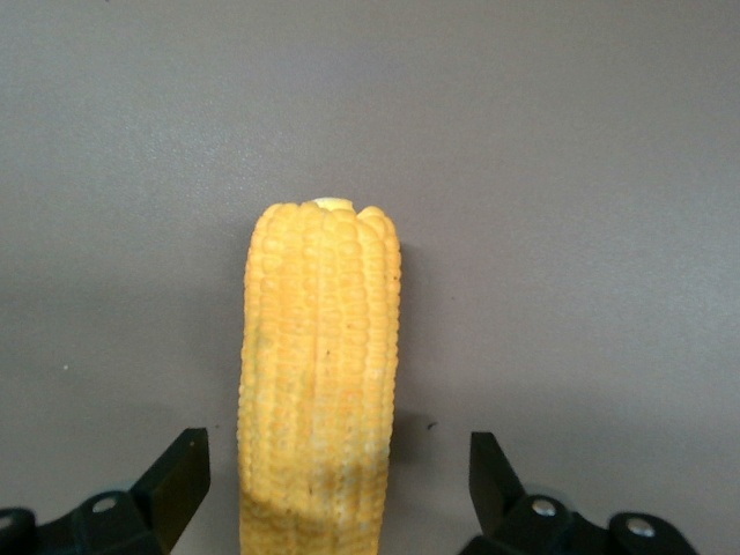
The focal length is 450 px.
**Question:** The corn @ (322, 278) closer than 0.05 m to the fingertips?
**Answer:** no

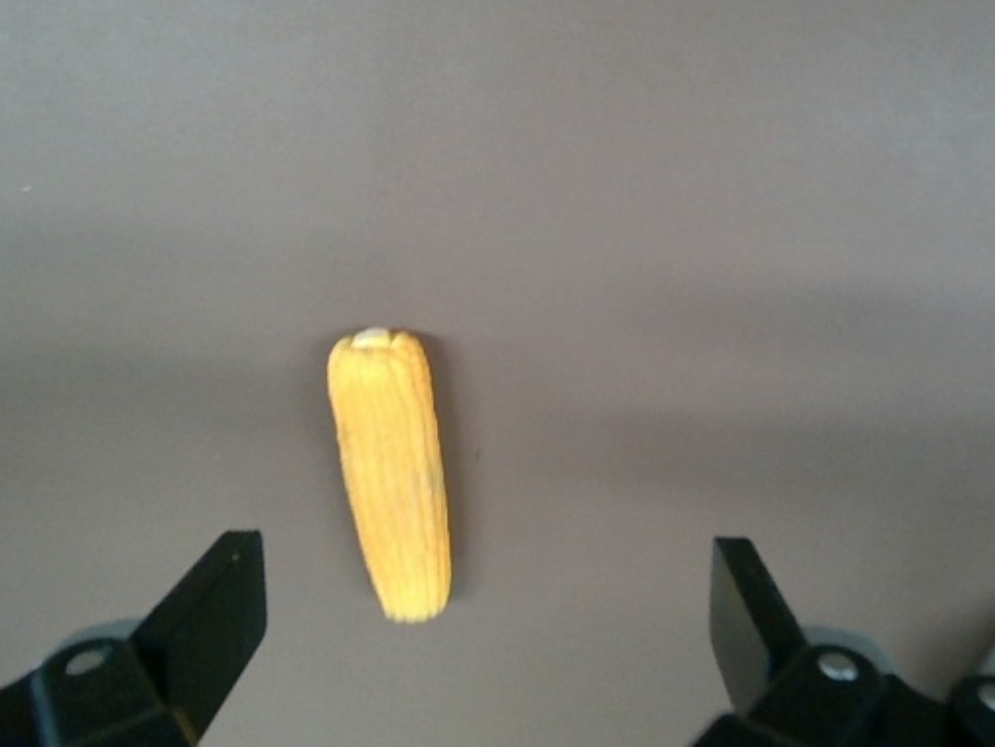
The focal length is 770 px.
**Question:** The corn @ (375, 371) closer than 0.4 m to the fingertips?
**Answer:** yes

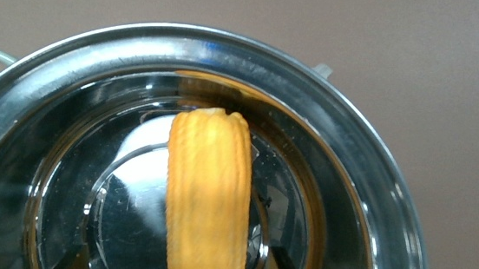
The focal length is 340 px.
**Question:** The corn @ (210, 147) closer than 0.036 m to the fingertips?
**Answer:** no

